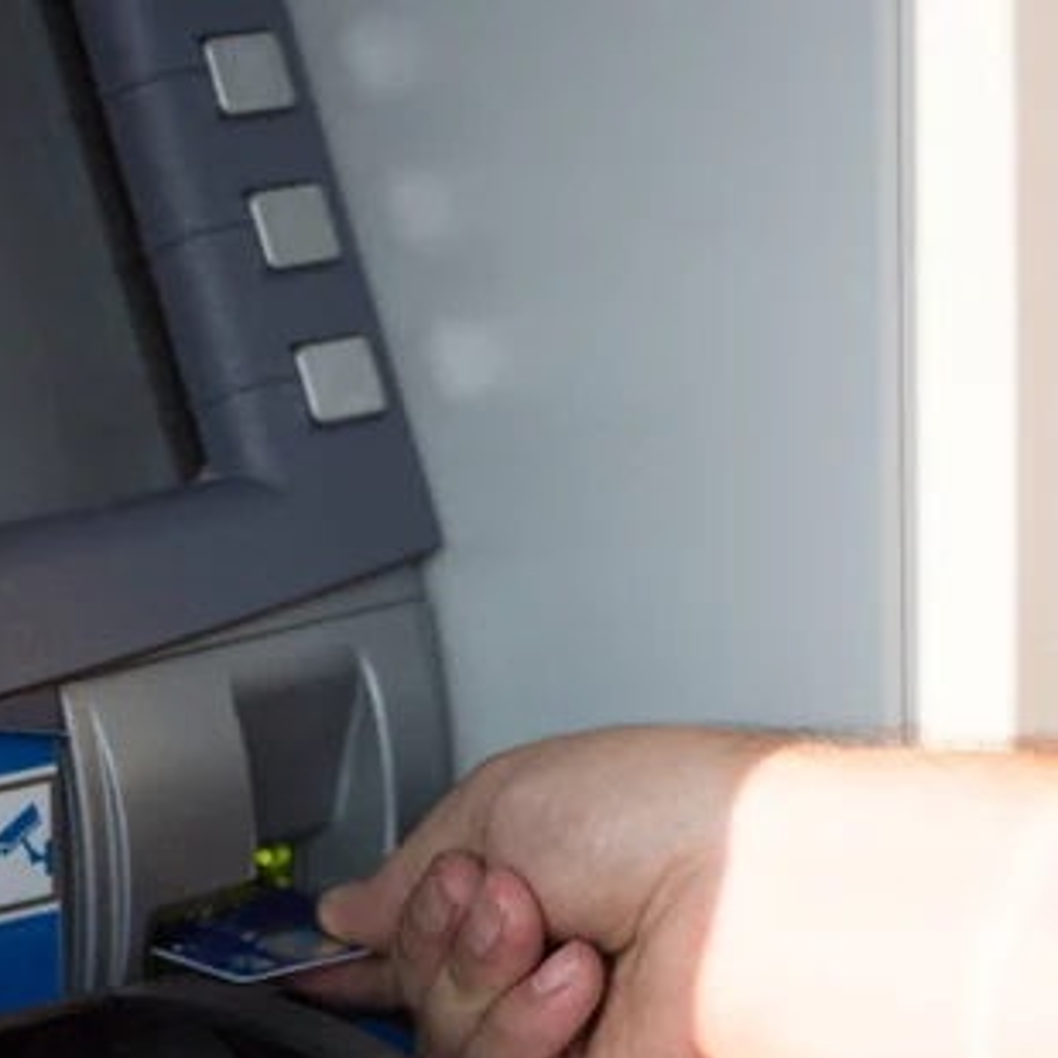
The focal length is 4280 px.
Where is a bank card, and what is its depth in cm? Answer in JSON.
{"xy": [255, 939], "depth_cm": 96.0}
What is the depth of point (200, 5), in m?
0.963
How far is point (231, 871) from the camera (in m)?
0.962
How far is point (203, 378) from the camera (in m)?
0.968
